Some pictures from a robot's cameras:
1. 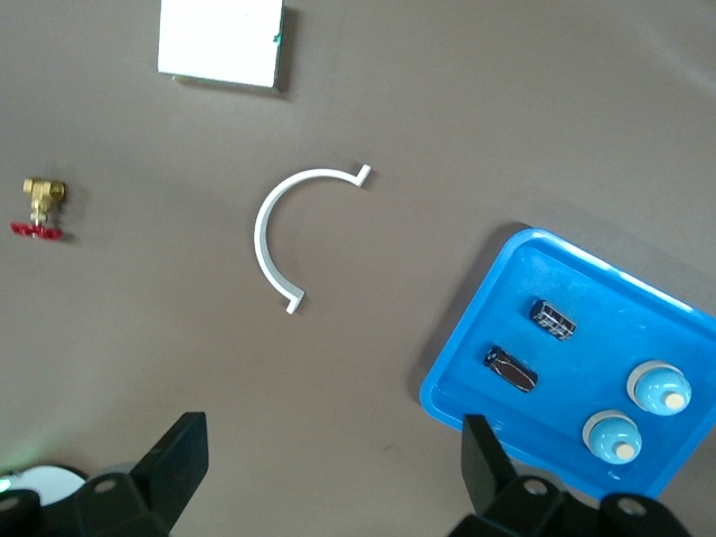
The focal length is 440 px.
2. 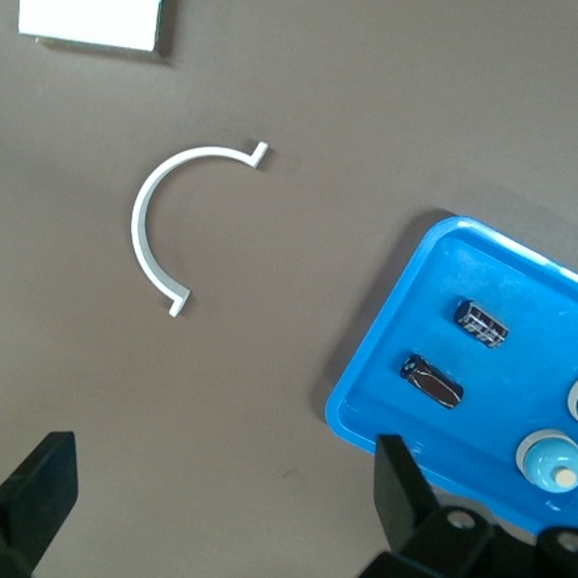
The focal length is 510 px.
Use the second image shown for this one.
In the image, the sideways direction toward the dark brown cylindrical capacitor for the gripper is right.
